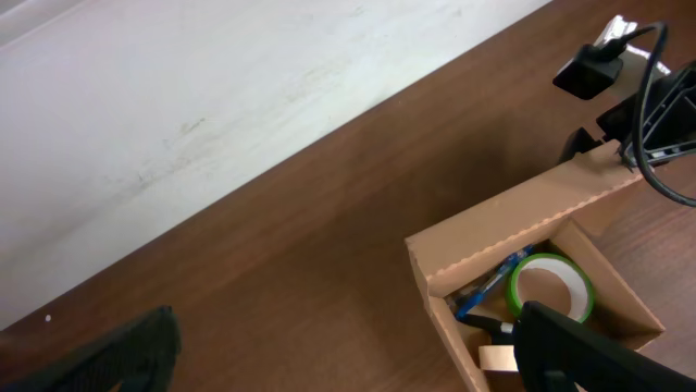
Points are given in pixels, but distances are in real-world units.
Pixel (109,88) to pixel (216,142), how far? 16.0 centimetres
Out of pixel (164,325) and pixel (112,130), which one is the farther away? pixel (112,130)
From the camera, how far is pixel (303,277)? 54.6 centimetres
